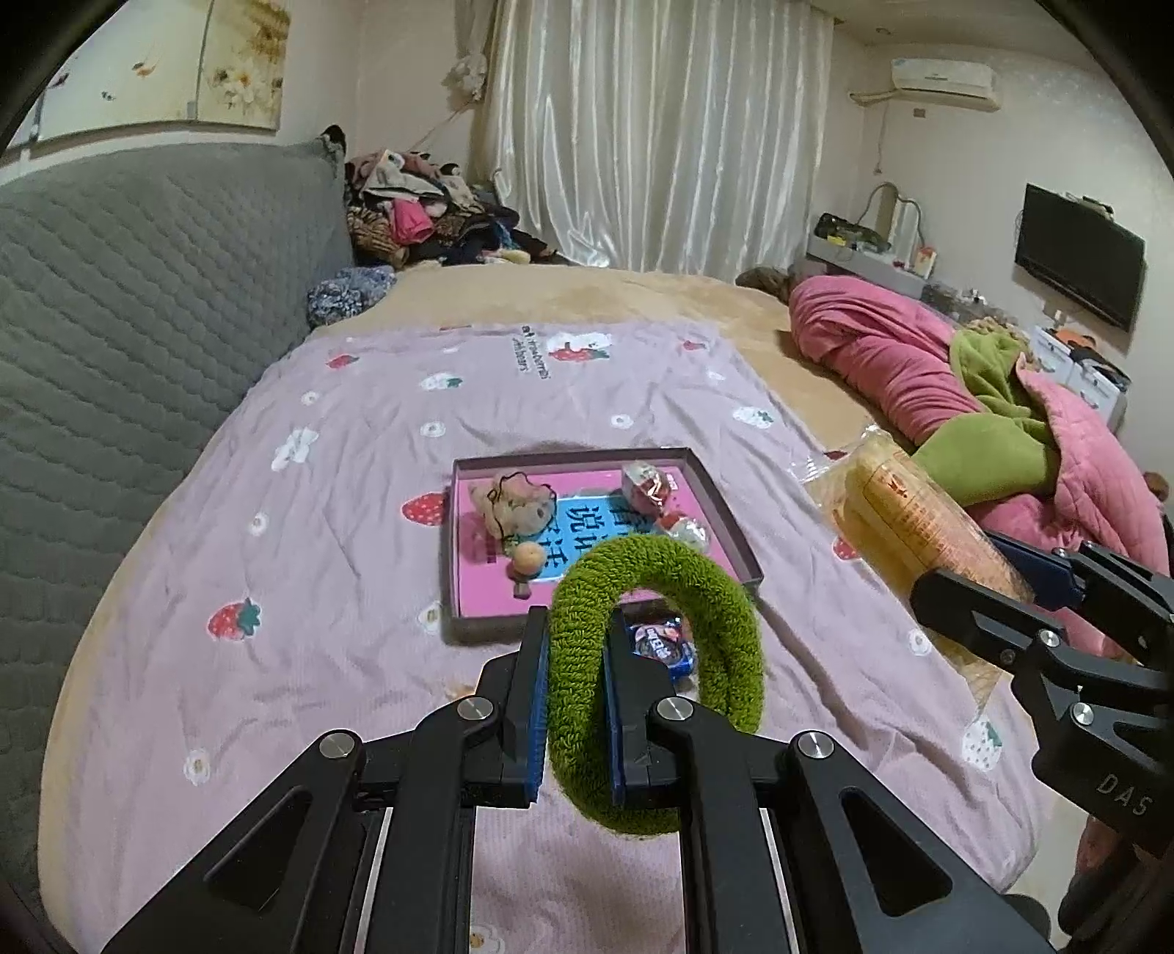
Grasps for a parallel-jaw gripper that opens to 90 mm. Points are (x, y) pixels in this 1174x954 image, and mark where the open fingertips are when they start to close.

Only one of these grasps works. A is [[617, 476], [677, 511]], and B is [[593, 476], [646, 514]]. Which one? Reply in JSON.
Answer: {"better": "A", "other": "finger_hits_object"}

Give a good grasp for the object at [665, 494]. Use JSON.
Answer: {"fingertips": [[611, 485], [674, 506]]}

